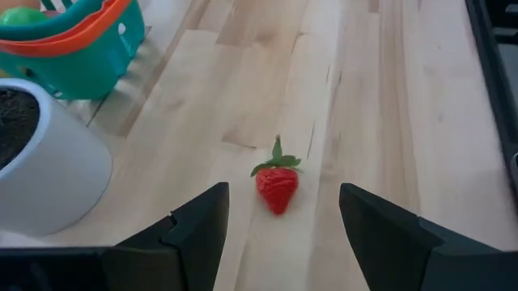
remaining TCP advance to the strawberry at (277, 187) ... 7.2 centimetres
